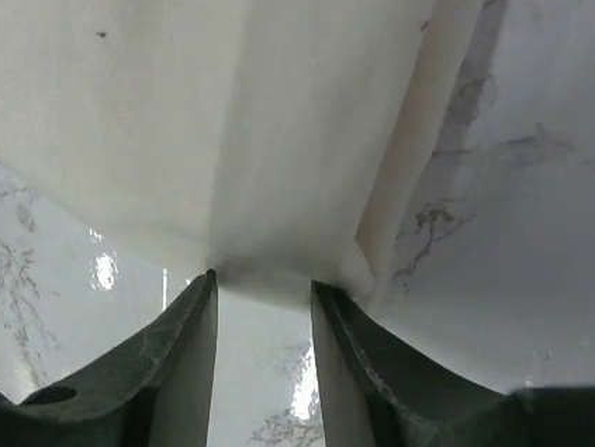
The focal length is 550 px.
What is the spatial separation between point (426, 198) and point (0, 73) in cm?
14.7

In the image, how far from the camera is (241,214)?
5.61 inches

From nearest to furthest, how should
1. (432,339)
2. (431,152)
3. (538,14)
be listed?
(538,14), (431,152), (432,339)

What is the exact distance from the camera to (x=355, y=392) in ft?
0.278

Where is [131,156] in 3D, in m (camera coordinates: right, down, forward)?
(-0.048, -0.019, 0.157)

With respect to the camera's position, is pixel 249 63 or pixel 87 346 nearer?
pixel 249 63

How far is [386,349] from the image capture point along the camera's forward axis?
9.5 cm

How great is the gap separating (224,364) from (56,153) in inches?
3.67

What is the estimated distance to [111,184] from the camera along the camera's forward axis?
16.7cm

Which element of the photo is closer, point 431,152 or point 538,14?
point 538,14

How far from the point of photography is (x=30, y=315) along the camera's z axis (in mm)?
271

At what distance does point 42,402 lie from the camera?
6.9 centimetres

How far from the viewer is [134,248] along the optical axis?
189 millimetres

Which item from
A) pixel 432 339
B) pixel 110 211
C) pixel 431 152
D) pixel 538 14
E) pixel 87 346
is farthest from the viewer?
pixel 87 346

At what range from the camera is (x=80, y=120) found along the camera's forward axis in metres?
0.164

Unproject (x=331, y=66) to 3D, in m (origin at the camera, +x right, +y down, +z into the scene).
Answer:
(0.007, -0.033, 0.114)

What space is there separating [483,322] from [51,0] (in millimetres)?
146

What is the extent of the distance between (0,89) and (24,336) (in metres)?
0.155

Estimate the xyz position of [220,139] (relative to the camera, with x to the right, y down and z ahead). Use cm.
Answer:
(-1.9, -2.1, 13.7)

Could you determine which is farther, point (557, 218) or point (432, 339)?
point (432, 339)

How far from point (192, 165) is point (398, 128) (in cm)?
5.7

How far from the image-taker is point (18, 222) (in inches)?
9.32

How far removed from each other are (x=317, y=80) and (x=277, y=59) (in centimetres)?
1.1
